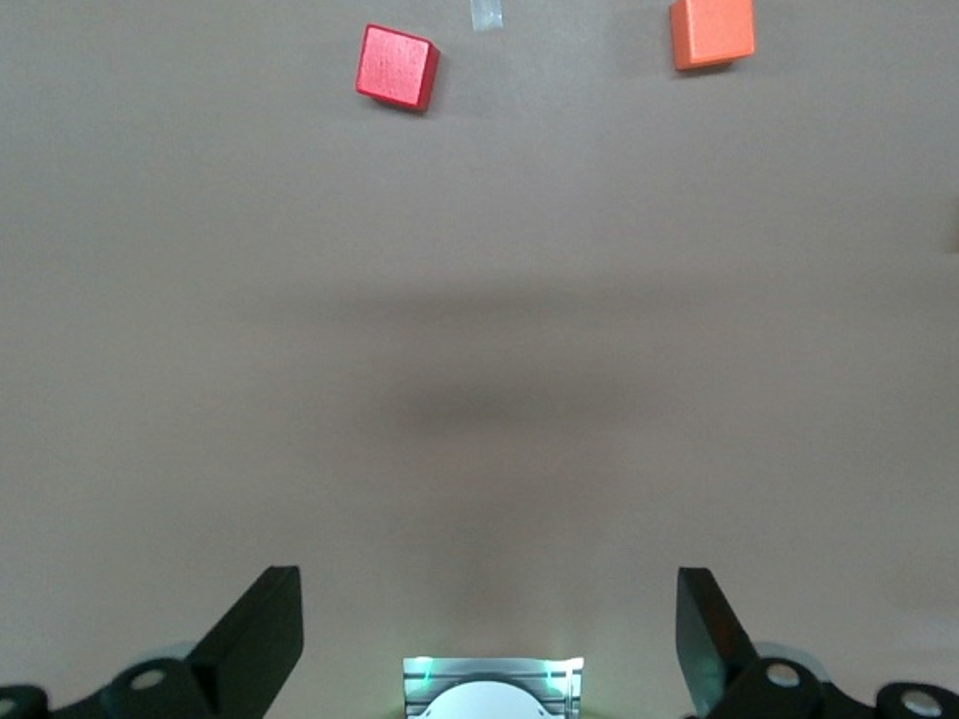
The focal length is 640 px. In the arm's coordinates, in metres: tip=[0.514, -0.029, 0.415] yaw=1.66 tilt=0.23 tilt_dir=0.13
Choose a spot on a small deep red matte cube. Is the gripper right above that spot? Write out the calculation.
Small deep red matte cube: at (400, 61)
Going straight down, the gripper lands at: (513, 259)
Offset right in the image ≈ -0.079 m
Offset up in the image ≈ 0.161 m
Image right, in the arm's axes = (cos(yaw), sin(yaw)) = (cos(1.66), sin(1.66)) = (-0.089, 0.996)
Image up, in the arm's axes = (-sin(yaw), cos(yaw)) = (-0.996, -0.089)
Move = offset right * image right + offset up * image up = -0.079 * (-0.089, 0.996) + 0.161 * (-0.996, -0.089) = (-0.153, -0.093) m
New position = tip + move = (0.514, -0.029) + (-0.153, -0.093) = (0.361, -0.122) m
Length of the move = sqrt((-0.153)^2 + (-0.093)^2) = 0.179 m
Lined up (within 0.02 m)? 0.179 >= 0.02, so no
